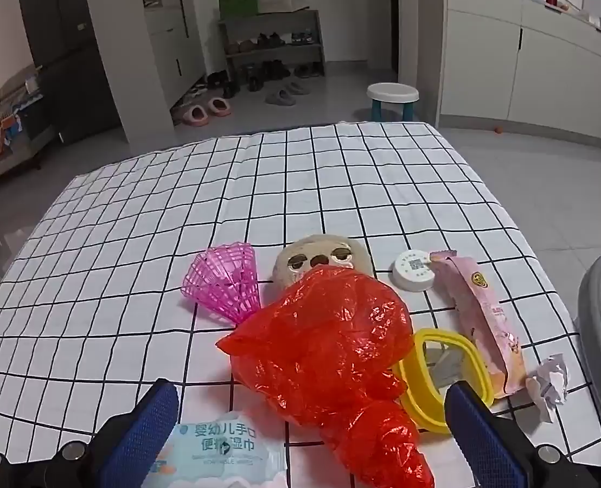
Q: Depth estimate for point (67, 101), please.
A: about 209.0 centimetres
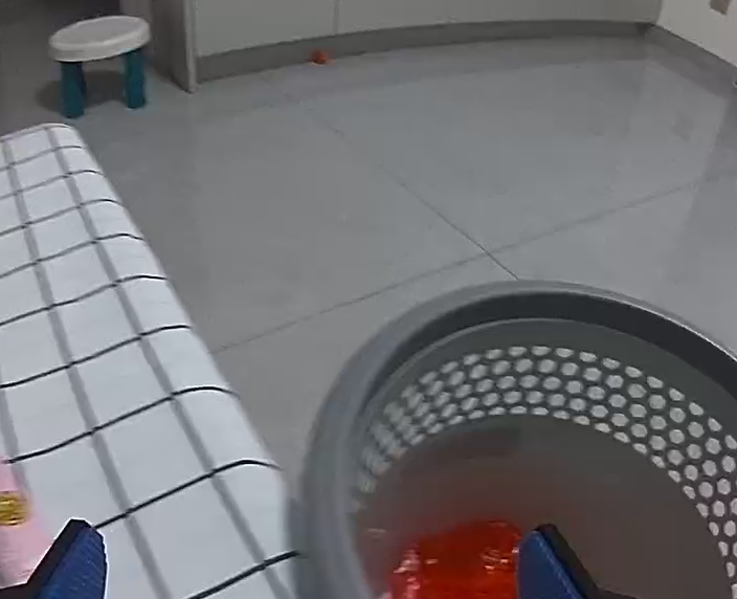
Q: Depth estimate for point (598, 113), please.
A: about 171.9 centimetres
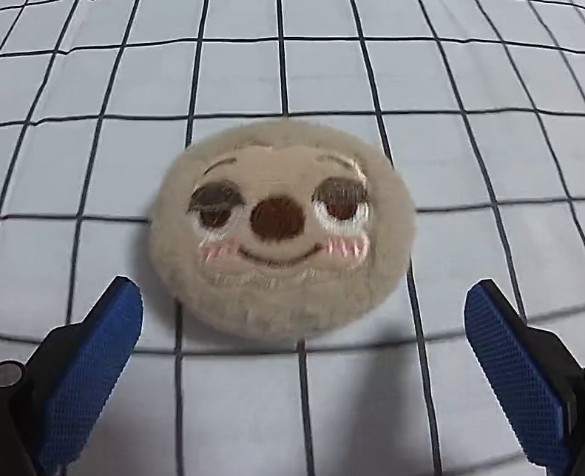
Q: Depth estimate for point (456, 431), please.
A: about 12.9 centimetres
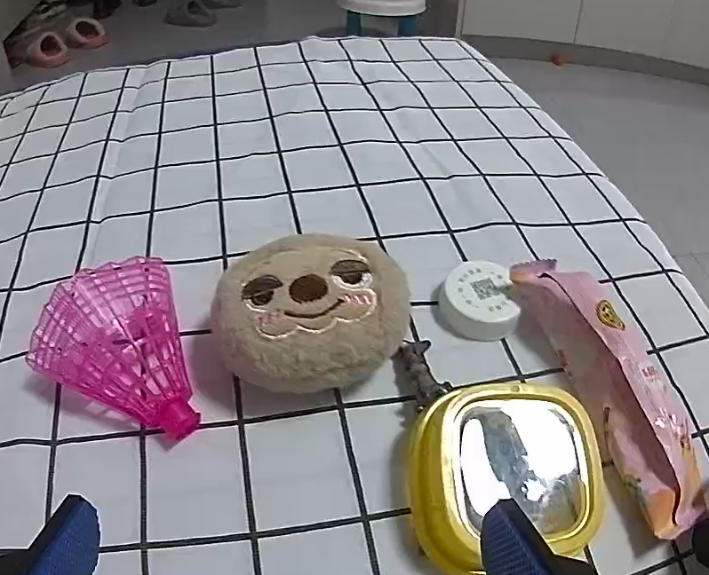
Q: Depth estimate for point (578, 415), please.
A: about 17.8 centimetres
